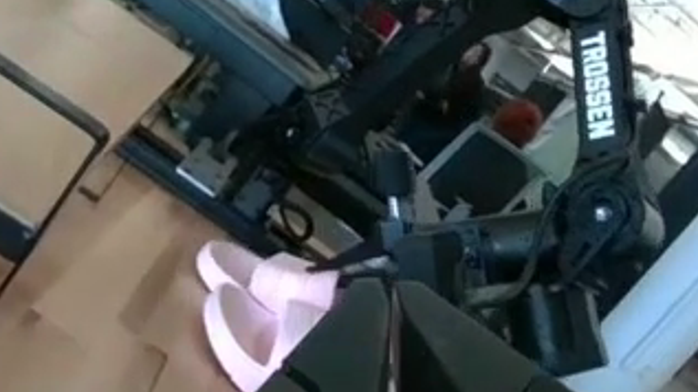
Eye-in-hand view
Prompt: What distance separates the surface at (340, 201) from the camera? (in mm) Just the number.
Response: 854

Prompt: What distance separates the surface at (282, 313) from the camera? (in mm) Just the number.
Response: 574

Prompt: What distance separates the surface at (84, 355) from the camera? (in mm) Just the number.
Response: 416

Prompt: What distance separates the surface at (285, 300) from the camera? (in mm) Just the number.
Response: 593

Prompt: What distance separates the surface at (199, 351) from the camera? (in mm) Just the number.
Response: 507

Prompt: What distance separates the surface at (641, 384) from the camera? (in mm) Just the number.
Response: 3614

